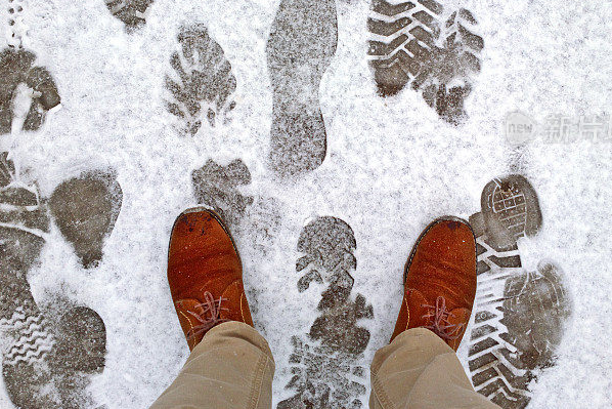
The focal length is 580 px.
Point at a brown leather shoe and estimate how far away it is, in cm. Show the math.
Position in the image: (205, 275)
Endpoints: (195, 209), (212, 327)
Span in the image = sqrt((212 - 195)^2 + (327 - 209)^2) = 119 px
Physical span: about 17.0 cm
Distance from the camera = focal length * physical span / span in the image = 580 * 17.0 / 119 = 82.9 cm
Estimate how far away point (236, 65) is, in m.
0.85
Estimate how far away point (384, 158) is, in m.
0.85
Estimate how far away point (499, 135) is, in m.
0.86
